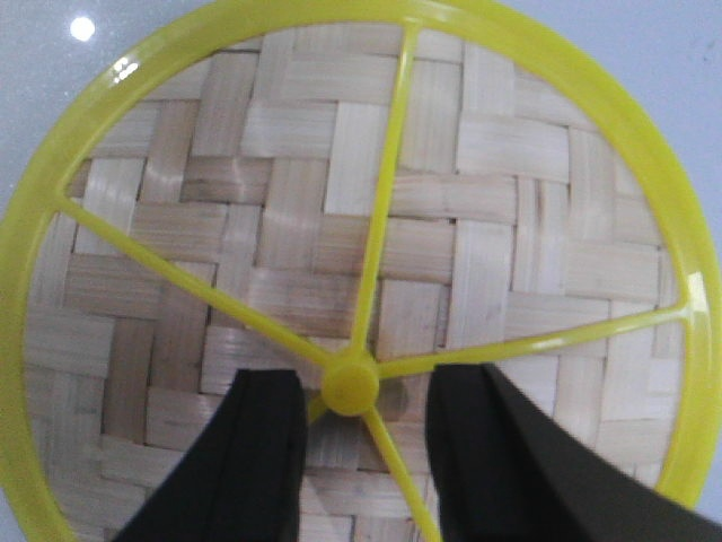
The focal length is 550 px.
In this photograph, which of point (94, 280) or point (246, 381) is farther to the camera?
point (94, 280)

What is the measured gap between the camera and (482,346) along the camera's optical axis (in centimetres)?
14.6

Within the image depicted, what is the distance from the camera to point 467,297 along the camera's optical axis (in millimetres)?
146

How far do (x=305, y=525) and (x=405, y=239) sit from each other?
3.14 inches

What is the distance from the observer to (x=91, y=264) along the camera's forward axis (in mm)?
155

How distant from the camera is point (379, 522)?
0.15m

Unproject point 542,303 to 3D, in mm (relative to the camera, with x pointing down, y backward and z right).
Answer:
(12, -150, 50)

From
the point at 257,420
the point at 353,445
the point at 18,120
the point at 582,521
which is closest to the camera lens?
the point at 582,521

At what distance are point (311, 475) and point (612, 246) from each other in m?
0.10

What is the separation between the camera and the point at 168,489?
77mm

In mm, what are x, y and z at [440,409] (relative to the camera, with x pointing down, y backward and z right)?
(28, -102, 15)

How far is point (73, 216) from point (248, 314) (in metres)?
0.06

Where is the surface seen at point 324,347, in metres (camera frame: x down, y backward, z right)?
(0.023, -0.142, -0.008)

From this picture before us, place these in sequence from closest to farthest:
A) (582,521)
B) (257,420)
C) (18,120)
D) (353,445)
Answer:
(582,521) < (257,420) < (353,445) < (18,120)

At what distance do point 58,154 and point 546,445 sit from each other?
0.15 metres

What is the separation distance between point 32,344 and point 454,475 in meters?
0.13

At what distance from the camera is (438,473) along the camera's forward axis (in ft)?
0.34

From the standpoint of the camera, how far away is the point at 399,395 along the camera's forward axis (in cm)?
14.3

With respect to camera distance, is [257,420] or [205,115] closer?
[257,420]

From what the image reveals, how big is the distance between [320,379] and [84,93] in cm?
10.7

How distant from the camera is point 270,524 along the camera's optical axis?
7.1cm

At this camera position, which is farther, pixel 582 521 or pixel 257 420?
pixel 257 420

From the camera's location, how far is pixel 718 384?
0.536 ft
